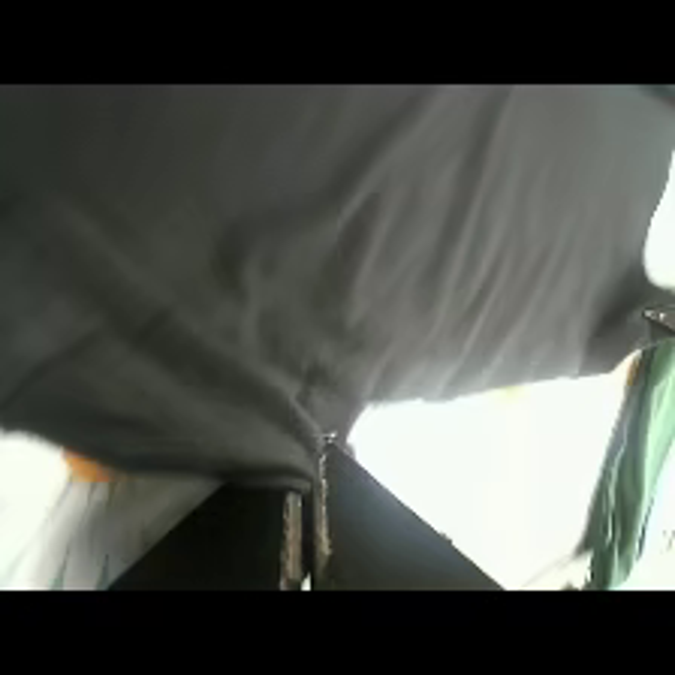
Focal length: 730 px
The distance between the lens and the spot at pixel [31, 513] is 0.198 metres.
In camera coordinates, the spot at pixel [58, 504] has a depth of 0.204 metres.
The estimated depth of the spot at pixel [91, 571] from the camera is 0.220 metres.
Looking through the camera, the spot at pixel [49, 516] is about 0.203 metres away.
